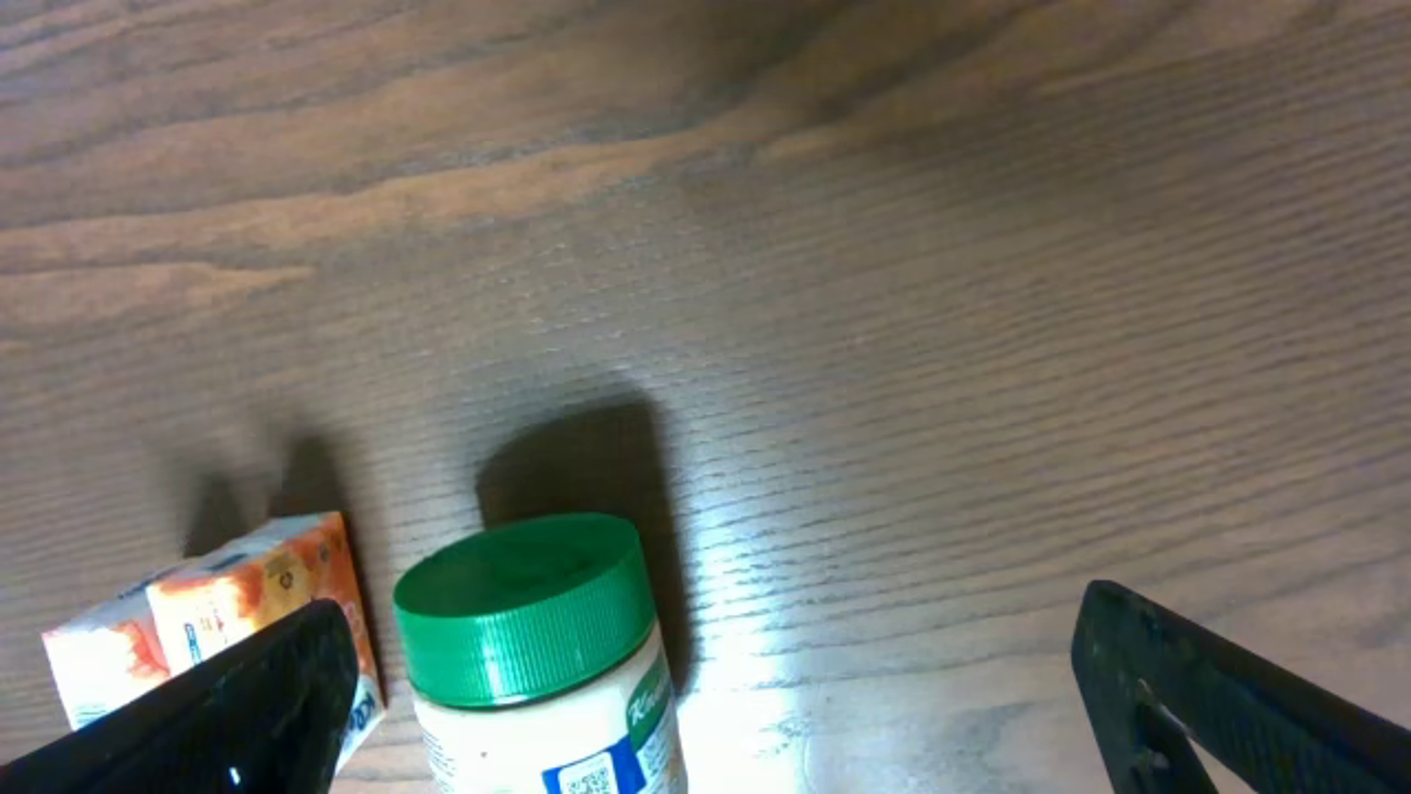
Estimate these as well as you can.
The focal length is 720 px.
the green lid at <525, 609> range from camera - 16.2 centimeters.
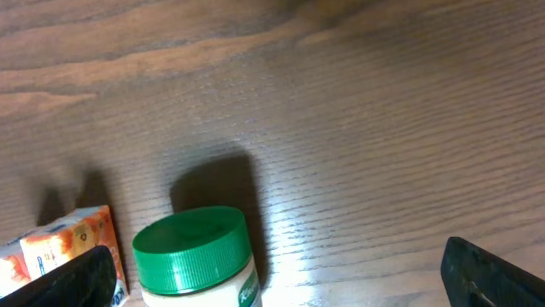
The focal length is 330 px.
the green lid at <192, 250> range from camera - 16.1 centimeters.
